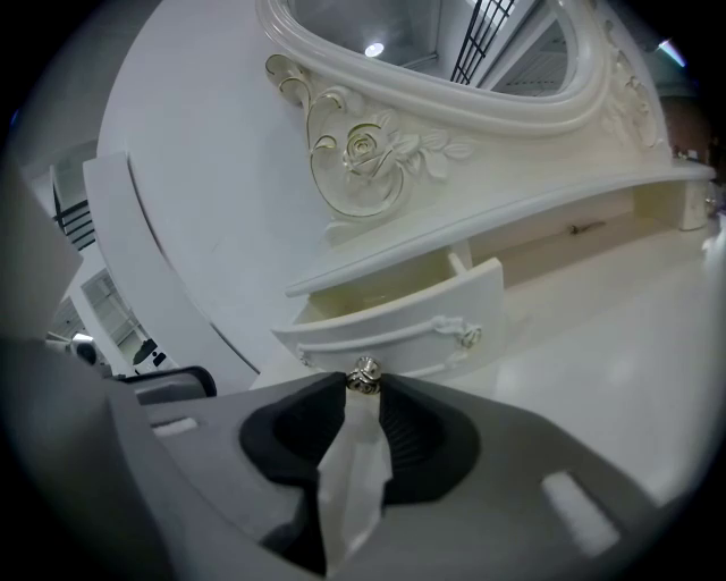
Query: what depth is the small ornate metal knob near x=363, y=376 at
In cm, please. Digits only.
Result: 10.5
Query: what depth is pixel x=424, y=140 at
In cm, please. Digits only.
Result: 15.9
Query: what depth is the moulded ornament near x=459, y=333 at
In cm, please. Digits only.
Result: 9.4
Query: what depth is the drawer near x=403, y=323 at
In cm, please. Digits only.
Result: 9.8
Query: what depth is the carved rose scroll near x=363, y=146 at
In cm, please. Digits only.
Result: 16.4
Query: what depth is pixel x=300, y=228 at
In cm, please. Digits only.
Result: 30.2
